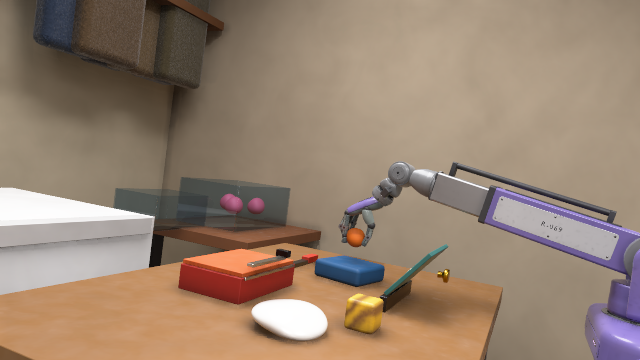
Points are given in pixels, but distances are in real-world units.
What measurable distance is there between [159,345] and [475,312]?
0.76m

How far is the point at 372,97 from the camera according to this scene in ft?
8.34

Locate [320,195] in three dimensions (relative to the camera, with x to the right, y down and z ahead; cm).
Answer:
(0.3, 8.8, 264.9)

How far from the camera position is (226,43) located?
2953 mm

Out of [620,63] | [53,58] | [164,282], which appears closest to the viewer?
[164,282]

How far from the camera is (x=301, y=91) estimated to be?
2.72 metres

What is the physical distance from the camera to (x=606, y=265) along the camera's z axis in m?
1.01

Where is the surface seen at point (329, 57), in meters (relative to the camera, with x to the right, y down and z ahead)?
(0.054, -0.695, 2.656)

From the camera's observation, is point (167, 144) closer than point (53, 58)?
No

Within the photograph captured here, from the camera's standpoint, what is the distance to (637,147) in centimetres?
203.5

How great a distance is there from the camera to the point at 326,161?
2.64 meters

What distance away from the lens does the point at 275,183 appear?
277.2 centimetres

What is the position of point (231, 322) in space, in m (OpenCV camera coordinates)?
(-0.162, 0.260, 0.855)

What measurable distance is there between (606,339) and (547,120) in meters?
1.52

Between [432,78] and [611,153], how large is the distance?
2.906 ft

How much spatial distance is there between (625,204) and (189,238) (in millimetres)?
1921

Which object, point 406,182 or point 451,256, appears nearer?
point 406,182

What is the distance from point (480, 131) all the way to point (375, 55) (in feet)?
2.29

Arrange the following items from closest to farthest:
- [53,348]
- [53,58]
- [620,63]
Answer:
[53,348] → [620,63] → [53,58]

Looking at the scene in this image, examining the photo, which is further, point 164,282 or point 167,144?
point 167,144

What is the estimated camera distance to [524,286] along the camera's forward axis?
2.20 meters

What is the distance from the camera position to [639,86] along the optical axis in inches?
80.29

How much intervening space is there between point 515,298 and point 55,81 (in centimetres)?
249.6
